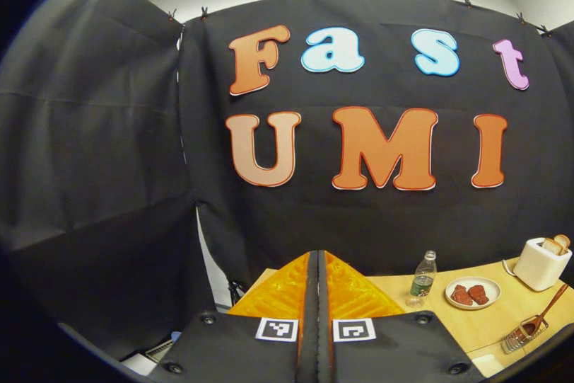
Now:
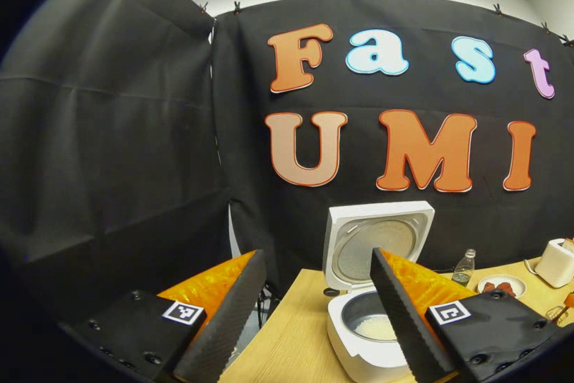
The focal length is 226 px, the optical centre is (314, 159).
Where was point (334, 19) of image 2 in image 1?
[292, 19]
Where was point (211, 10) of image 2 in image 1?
[179, 16]
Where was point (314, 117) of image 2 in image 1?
[270, 118]
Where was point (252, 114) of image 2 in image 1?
[215, 116]
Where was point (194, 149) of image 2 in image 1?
[159, 152]
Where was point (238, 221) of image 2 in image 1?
[206, 221]
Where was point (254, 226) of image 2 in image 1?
[222, 227]
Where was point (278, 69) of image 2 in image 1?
[237, 71]
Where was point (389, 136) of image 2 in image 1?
[344, 134]
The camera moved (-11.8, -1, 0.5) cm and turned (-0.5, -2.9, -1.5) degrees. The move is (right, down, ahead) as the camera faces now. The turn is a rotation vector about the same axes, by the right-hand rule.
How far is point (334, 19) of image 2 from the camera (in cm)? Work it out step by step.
Match in image 1: (292, 19)
Lens distortion: too large to triangulate
Depth ≈ 78.2 cm
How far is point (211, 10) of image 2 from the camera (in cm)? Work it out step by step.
Match in image 1: (179, 16)
Lens distortion: too large to triangulate
Depth ≈ 92.8 cm
